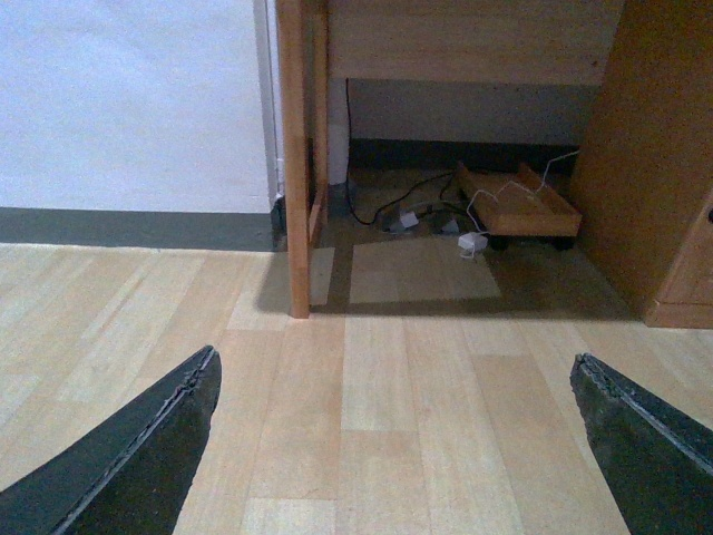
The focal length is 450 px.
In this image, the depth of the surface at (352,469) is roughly 650 millimetres.
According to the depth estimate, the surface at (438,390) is 790 millimetres from the camera.
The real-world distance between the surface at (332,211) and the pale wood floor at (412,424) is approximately 780 millimetres.
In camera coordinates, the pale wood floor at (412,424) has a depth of 723 millimetres.
